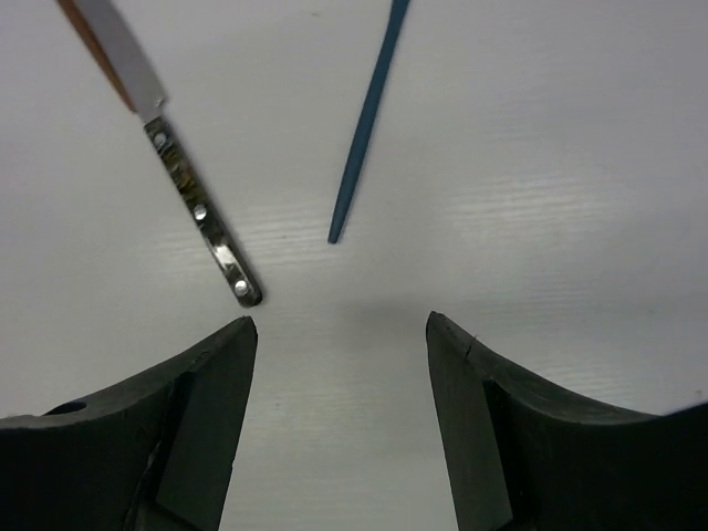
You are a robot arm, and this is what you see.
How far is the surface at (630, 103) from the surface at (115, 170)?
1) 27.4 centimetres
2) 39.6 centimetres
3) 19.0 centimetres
1)
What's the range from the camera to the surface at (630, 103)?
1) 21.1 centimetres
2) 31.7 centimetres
1)
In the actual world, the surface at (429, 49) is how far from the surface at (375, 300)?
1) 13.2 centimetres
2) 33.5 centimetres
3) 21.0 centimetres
1)
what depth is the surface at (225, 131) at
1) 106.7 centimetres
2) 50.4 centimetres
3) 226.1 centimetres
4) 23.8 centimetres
4)
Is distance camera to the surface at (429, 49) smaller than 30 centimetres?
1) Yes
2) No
1)
